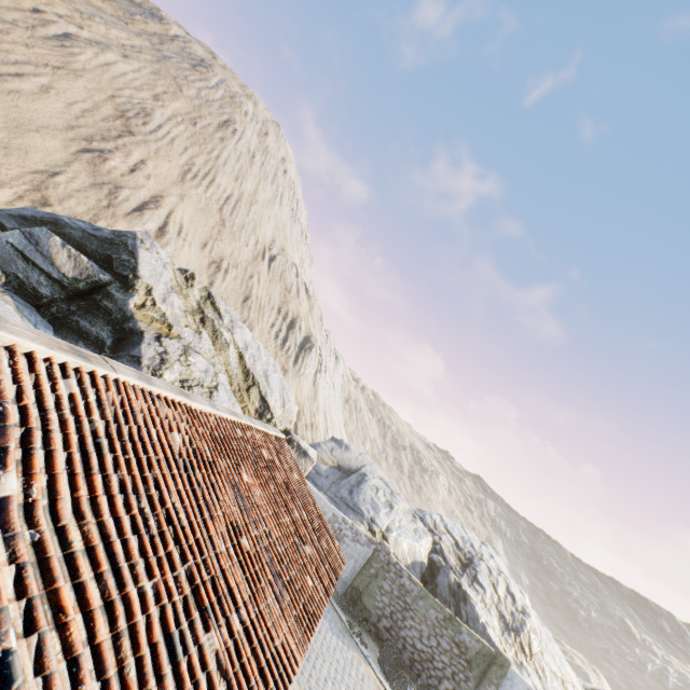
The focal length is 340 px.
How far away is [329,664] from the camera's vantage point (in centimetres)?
1121

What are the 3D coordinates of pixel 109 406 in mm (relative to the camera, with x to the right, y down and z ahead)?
(-2774, 730, 4062)

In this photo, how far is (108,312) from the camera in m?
13.6

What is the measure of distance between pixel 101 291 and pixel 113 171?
81.8 feet

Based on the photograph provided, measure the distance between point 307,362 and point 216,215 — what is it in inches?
877

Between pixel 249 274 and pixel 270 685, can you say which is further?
pixel 249 274

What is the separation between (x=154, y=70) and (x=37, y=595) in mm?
61628

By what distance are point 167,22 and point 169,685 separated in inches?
3303

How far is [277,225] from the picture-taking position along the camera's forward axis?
62.0m

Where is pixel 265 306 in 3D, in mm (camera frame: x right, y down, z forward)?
(-10408, -5027, 45312)

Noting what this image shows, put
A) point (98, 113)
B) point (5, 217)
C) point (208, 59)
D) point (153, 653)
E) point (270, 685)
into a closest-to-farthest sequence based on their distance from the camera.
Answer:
1. point (153, 653)
2. point (270, 685)
3. point (5, 217)
4. point (98, 113)
5. point (208, 59)

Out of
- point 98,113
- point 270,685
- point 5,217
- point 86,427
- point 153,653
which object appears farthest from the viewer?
point 98,113

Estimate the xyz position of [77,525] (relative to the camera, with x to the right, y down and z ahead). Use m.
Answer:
(-2.20, 1.48, 2.83)

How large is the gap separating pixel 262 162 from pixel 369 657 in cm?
6757

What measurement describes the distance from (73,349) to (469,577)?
2614cm

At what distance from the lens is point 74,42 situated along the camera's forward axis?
35.0 meters

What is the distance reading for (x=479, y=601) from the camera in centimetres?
1958

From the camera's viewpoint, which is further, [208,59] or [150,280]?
[208,59]

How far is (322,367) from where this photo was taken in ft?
165

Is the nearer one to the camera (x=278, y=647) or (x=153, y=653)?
(x=153, y=653)

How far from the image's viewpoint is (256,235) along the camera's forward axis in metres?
51.4

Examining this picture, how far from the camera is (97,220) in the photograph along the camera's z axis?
27.5 metres

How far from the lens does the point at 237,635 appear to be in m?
3.81
